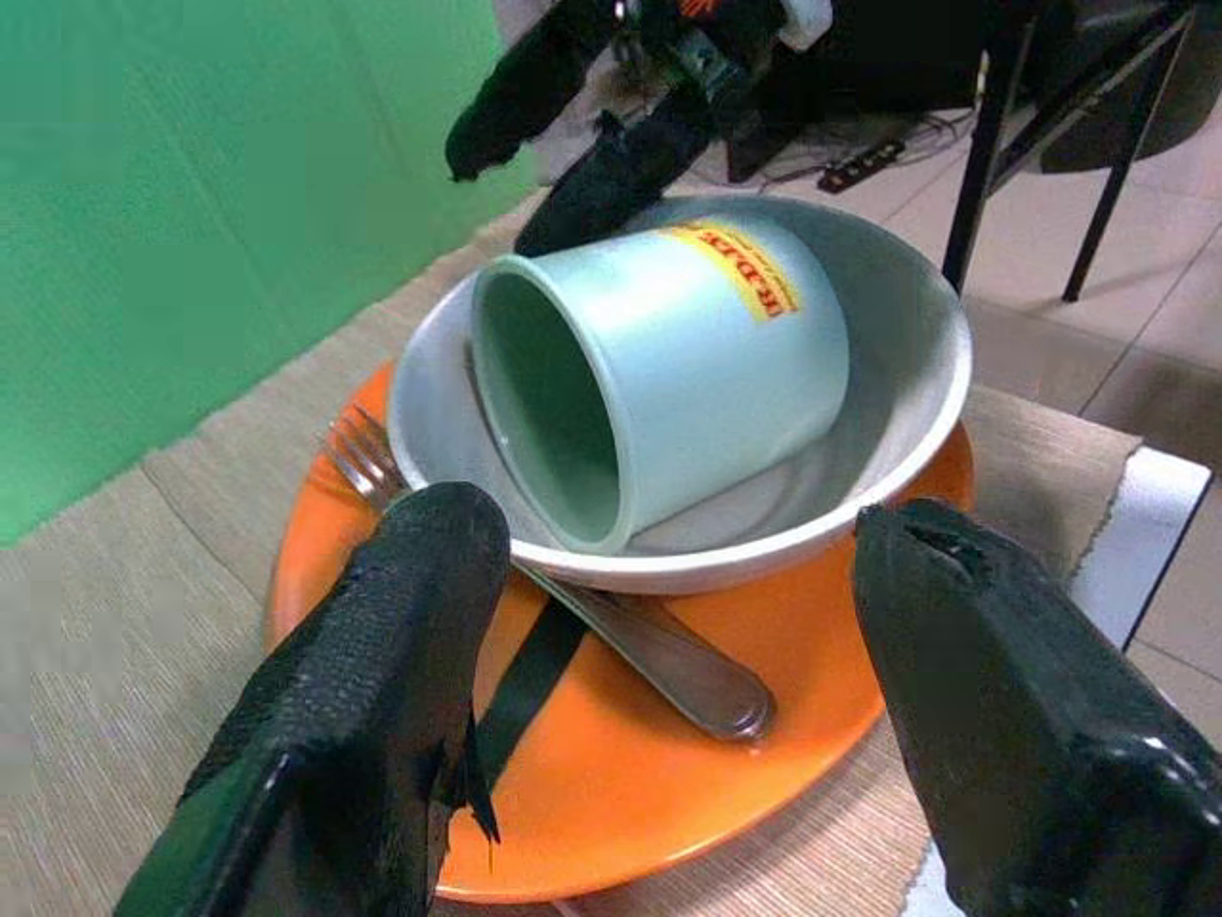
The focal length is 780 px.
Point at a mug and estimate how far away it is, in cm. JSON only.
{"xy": [655, 363], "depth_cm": 18.7}
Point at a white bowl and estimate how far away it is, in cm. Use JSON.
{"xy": [909, 342], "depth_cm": 22.1}
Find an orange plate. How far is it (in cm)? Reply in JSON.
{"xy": [613, 791], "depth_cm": 19.7}
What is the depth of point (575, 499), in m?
0.246
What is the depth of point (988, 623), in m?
0.069
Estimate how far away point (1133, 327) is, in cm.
118.3
